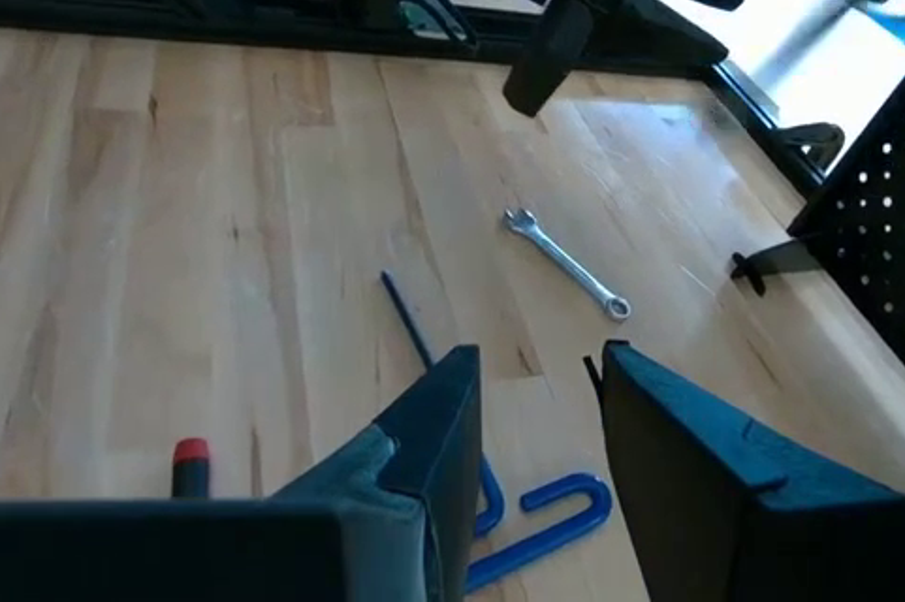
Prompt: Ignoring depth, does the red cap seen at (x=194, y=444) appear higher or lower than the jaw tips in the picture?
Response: Lower.

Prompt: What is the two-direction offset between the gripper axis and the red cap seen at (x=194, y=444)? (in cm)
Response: 14 left; 11 down

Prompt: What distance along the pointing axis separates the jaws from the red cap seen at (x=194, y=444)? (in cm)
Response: 12

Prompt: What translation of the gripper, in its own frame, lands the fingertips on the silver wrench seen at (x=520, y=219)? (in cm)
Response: 1 right; 7 down; 32 forward

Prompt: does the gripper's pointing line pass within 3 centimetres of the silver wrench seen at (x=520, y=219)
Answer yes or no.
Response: No.

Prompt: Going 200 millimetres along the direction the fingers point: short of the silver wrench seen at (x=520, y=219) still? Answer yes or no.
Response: Yes.

